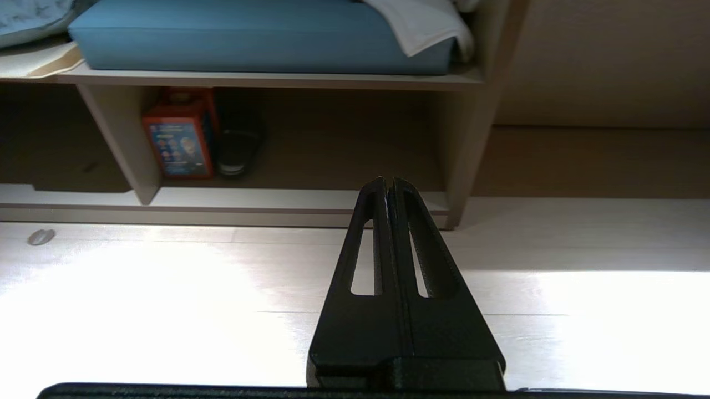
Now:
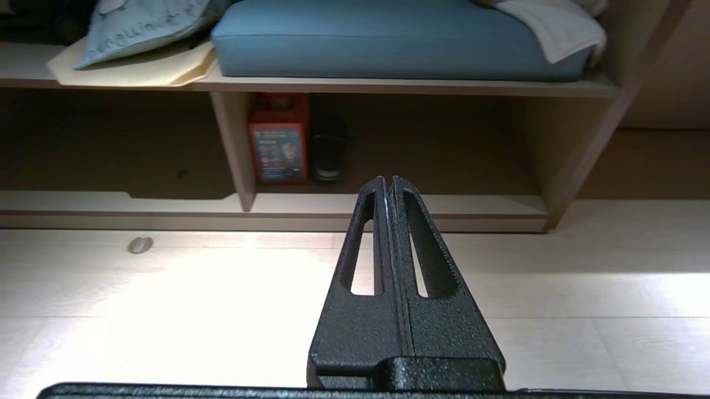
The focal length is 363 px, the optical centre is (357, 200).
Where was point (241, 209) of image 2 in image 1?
[139, 203]
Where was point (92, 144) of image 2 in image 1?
[10, 138]
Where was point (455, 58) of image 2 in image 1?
[314, 51]
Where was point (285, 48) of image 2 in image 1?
[143, 41]
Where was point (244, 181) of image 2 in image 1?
[136, 174]
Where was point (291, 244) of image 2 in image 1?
[191, 238]
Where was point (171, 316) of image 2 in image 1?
[55, 306]
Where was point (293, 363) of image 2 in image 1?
[165, 354]
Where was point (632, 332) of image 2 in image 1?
[513, 329]
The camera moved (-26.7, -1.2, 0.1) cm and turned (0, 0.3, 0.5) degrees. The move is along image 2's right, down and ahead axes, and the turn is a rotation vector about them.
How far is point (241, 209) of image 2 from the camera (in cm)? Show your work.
In image 1: (139, 203)
Lens distortion: small
With the camera's turn undone = (139, 203) rotated by (0, -0.3, -0.5) degrees = (136, 205)
Disparity in x = 136 - 241 = -105 px
Pixels from centre = 136 - 357 = -221 px
Depth = (focal length * move right - pixels from centre * move ahead) / disparity = (363 * (-26.7) - (-221) * 0.1) / (-105) = (-9692.1 - (-22.1)) / (-105) = -9670 / (-105) = 92.1 cm
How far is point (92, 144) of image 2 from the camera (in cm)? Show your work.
In image 1: (10, 138)
Lens distortion: small
With the camera's turn undone = (10, 138) rotated by (0, -0.3, -0.5) degrees = (6, 141)
Disparity in x = 6 - 92 = -86 px
Pixels from centre = 6 - 357 = -351 px
Depth = (focal length * move right - pixels from centre * move ahead) / disparity = (363 * (-26.7) - (-351) * 0.1) / (-86) = (-9692.1 - (-35.1)) / (-86) = -9657 / (-86) = 112.3 cm
